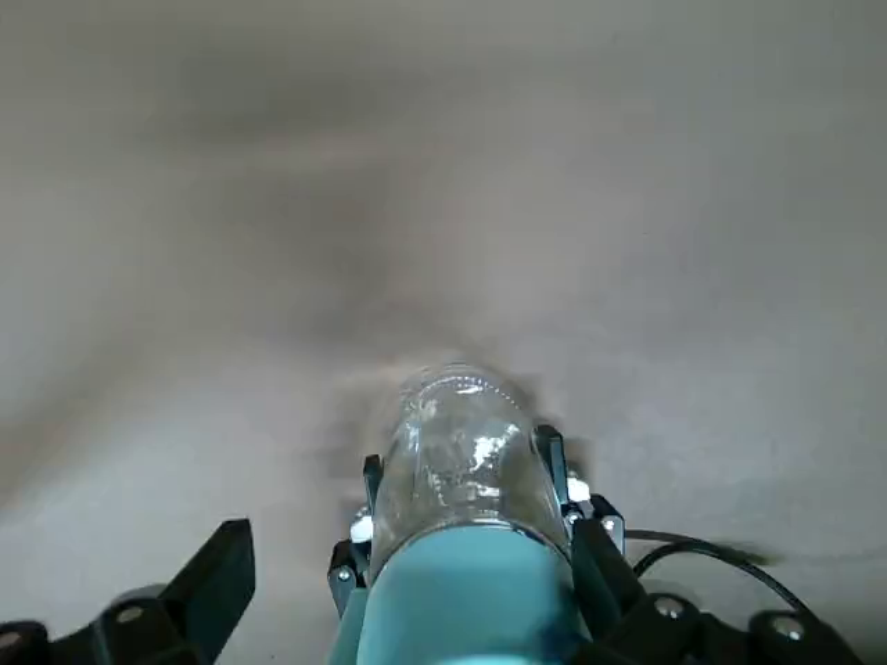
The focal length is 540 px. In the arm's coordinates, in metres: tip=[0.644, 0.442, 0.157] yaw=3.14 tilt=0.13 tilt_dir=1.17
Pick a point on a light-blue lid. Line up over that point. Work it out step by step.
Light-blue lid: pixel (464, 597)
Where the gripper would land: (440, 388)
Error right in the picture ≈ 0.015 m
Error up in the picture ≈ -0.008 m
Picture right, in the arm's axes = (cos(yaw), sin(yaw)) = (cos(3.14), sin(3.14)) = (-1.000, 0.002)
Picture up, in the arm's axes = (-sin(yaw), cos(yaw)) = (-0.002, -1.000)
Move = error right * picture right + error up * picture up = 0.015 * (-1.000, 0.002) + (-0.008) * (-0.002, -1.000) = (-0.015, 0.008) m
Target = tip + move = (0.644, 0.442) + (-0.015, 0.008) = (0.629, 0.450) m
Distance to move = sqrt((-0.015)^2 + 0.008^2) = 0.017 m
Lined up already (within 0.02 m)? 0.017 < 0.02, so yes
